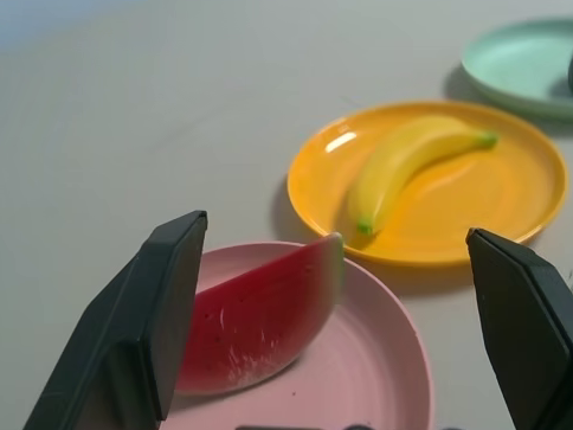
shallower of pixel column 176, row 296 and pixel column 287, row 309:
Pixel column 176, row 296.
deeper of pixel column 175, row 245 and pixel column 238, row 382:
Pixel column 238, row 382.
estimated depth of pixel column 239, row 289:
22.4 cm.
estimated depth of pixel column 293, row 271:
22.6 cm.
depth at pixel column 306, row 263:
22.7 cm.
